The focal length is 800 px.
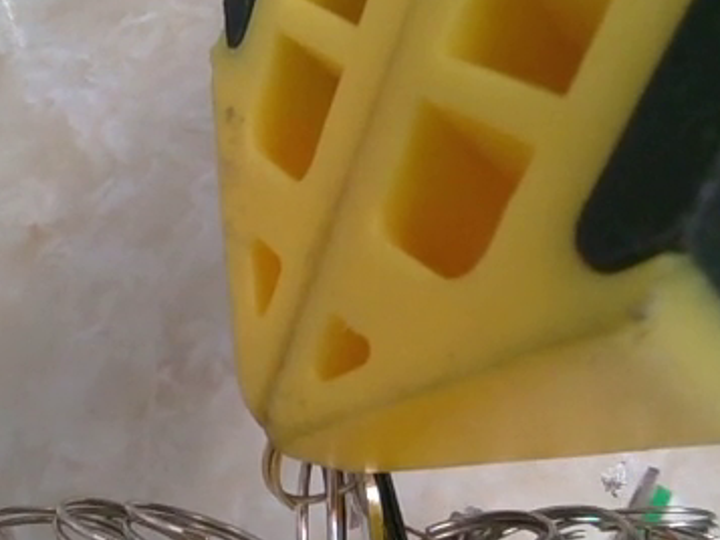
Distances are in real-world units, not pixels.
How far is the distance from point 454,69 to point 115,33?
0.363m

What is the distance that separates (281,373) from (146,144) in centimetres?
28.1

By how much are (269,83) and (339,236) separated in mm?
17

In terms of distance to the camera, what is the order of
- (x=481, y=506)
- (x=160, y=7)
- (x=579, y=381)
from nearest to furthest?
(x=579, y=381)
(x=481, y=506)
(x=160, y=7)

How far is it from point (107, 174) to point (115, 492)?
0.461 ft

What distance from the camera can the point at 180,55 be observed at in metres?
0.368

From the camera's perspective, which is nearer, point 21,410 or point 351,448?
point 351,448

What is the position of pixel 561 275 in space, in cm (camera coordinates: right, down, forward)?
(1.1, 0.0, 4.7)

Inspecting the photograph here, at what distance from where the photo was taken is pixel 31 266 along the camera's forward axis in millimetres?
283

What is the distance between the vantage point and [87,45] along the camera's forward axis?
372 mm

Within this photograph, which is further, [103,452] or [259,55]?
[103,452]

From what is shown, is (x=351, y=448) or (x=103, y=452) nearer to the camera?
(x=351, y=448)

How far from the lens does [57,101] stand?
13.56 inches

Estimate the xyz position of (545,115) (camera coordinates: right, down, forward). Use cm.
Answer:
(1.1, -0.9, 4.8)

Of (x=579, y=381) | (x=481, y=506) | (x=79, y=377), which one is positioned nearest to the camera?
(x=579, y=381)

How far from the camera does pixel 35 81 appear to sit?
1.162 feet

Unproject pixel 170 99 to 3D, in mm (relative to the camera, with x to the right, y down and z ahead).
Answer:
(-84, -75, 346)

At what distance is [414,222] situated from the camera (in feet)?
0.193

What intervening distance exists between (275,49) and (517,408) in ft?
0.117

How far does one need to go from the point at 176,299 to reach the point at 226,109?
0.210 metres

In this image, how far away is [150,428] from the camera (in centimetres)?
24.2

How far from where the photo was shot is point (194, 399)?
0.249m

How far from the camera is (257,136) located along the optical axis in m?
0.070
